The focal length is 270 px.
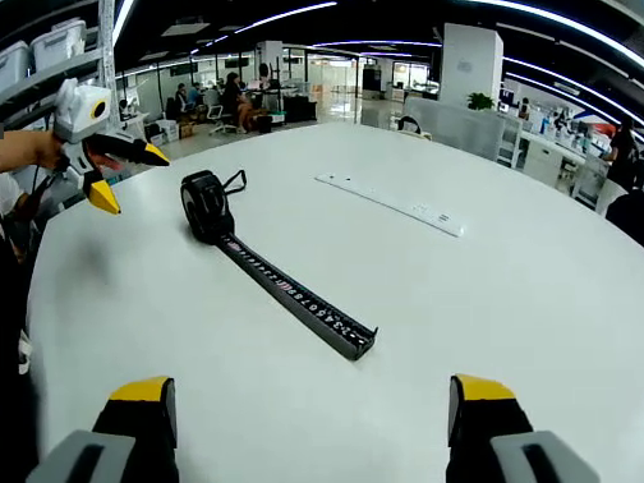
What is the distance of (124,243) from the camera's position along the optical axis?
336mm

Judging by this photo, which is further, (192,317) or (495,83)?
(495,83)

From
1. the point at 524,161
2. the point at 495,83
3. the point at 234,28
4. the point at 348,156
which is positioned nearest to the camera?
the point at 348,156

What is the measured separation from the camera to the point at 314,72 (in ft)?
17.157

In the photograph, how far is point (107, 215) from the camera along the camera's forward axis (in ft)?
1.378

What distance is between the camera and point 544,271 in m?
0.294

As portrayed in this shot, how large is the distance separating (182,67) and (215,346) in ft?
22.061

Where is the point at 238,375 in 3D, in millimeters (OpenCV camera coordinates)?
(-66, 105, 187)

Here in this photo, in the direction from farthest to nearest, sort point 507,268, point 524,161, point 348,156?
point 524,161
point 348,156
point 507,268

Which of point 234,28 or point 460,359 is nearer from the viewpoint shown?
point 460,359

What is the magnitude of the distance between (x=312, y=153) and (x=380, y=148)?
206 millimetres

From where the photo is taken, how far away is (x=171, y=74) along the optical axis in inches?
178.97

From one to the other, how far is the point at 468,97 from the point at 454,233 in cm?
487.2

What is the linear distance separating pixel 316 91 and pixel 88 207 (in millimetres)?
5888

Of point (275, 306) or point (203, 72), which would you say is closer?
point (275, 306)

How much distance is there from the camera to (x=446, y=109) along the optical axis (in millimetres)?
896

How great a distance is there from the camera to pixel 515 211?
0.447m

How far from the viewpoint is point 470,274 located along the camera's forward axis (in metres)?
0.292

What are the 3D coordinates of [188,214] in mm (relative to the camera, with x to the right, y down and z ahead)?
(-190, -41, 351)

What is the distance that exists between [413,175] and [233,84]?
481.8 cm

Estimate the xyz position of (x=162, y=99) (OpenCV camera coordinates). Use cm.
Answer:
(-351.0, -324.1, 467.0)

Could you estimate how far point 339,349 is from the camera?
0.684 feet

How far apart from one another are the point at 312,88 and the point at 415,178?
5733 millimetres
